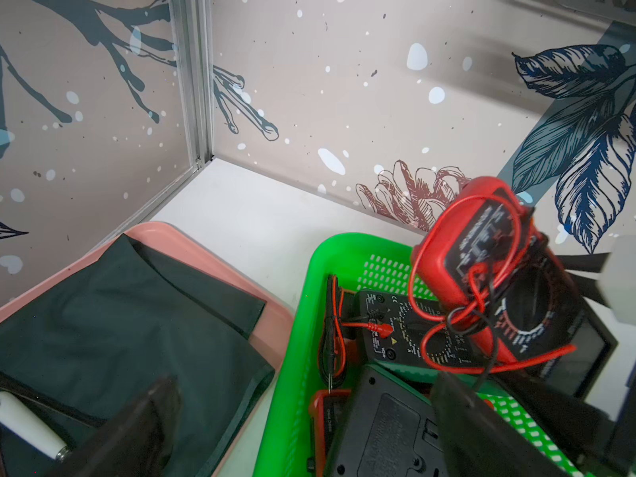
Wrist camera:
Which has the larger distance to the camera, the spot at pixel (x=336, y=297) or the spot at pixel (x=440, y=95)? The spot at pixel (x=440, y=95)
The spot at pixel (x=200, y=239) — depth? 0.389 metres
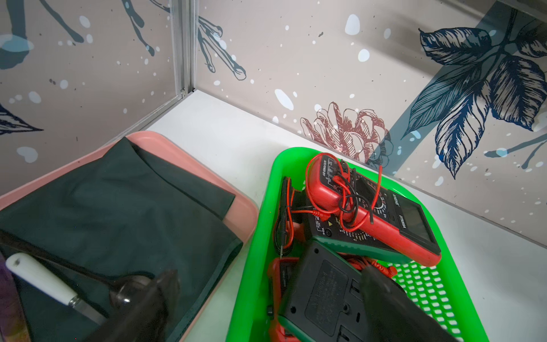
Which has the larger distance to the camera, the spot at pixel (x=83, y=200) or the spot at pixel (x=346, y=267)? The spot at pixel (x=83, y=200)
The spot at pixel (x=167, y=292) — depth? 0.083 metres
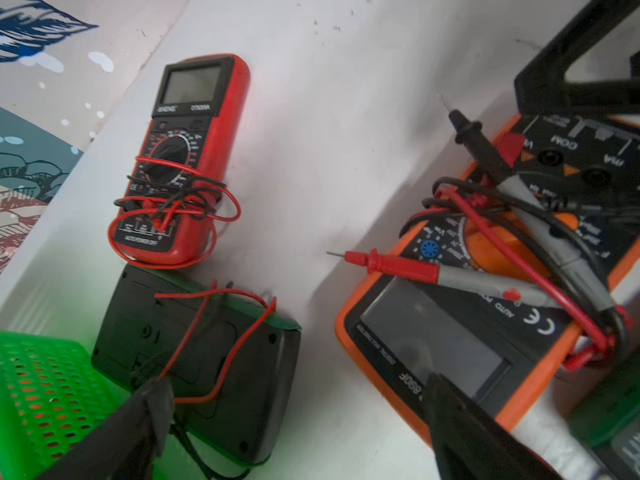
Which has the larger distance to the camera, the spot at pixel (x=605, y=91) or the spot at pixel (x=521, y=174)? The spot at pixel (x=521, y=174)
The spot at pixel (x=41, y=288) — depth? 0.289 metres
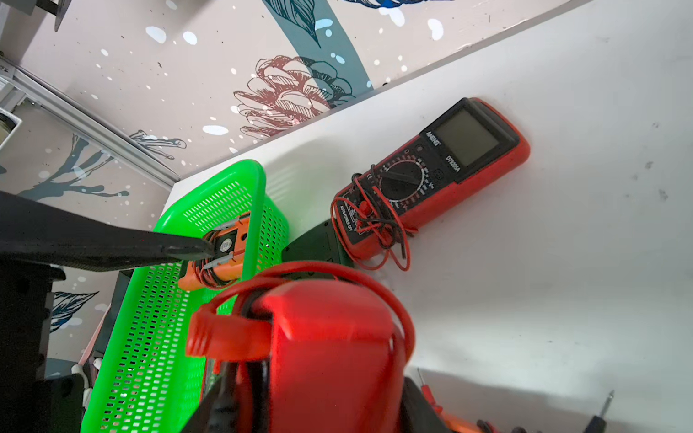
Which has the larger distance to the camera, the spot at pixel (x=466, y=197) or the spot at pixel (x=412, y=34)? The spot at pixel (x=412, y=34)
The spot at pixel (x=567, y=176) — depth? 0.282 metres
